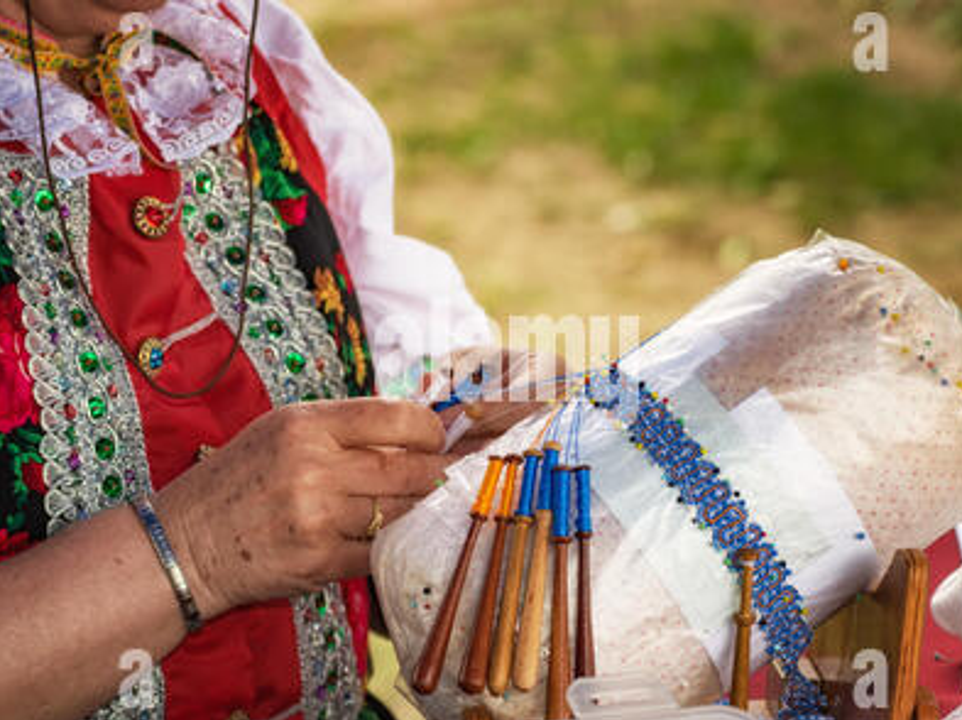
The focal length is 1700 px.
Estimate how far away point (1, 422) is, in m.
0.84
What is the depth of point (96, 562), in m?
0.79
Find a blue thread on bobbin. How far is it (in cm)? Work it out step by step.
Location: (561, 500)
Edge pixels: (561, 537), (564, 466)
Size in the image = sqrt((564 - 561)**2 + (537 - 466)**2) = 71 px
Physical size ~ 3.1 cm
Depth = focal length * physical size / size in the image = 1700 * 3.1 / 71 = 74.2 cm
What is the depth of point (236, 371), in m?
0.94
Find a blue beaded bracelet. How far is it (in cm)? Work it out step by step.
Location: (167, 562)
Edge pixels: (140, 498), (197, 630)
Size in the image = sqrt((197 - 140)**2 + (630 - 498)**2) = 144 px
Physical size ~ 6.9 cm
Depth = focal length * physical size / size in the image = 1700 * 6.9 / 144 = 81.5 cm
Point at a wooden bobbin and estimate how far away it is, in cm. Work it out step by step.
Location: (534, 593)
Edge pixels: (525, 689), (551, 442)
Size in the image = sqrt((551 - 525)**2 + (689 - 442)**2) = 248 px
Physical size ~ 10.7 cm
Depth = focal length * physical size / size in the image = 1700 * 10.7 / 248 = 73.3 cm
